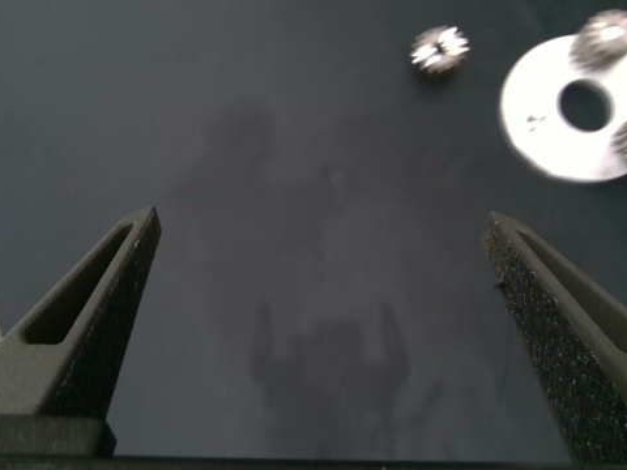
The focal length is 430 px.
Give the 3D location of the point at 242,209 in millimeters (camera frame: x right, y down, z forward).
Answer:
(-66, -23, 386)

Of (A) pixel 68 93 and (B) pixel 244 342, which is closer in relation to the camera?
(B) pixel 244 342

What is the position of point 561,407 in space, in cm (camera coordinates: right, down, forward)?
(5.2, 3.7, 9.3)

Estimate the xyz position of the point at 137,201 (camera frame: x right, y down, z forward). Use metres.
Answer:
(-0.165, -0.031, 0.387)

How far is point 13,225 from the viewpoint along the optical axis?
38.4 centimetres

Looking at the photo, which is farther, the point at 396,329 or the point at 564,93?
the point at 564,93

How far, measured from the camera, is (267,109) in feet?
1.311

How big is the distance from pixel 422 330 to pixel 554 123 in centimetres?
21.7

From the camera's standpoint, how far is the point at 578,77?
392 mm

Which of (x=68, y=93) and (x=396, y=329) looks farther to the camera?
(x=68, y=93)

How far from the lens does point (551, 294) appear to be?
9.5 cm

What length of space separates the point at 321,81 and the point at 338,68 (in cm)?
2.1

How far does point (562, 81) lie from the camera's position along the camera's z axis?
391 millimetres

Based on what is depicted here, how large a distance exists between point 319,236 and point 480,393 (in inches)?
7.40

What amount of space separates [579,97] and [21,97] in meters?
0.532

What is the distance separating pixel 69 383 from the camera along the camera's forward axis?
0.231 feet

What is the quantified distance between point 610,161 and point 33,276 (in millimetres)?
527

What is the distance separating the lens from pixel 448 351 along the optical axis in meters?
0.366

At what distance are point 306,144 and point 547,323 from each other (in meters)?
0.320

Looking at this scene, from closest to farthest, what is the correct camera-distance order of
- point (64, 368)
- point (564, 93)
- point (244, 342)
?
point (64, 368)
point (244, 342)
point (564, 93)

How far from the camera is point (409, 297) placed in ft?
1.225

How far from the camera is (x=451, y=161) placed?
389 mm

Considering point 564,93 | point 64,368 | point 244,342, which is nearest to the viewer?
point 64,368
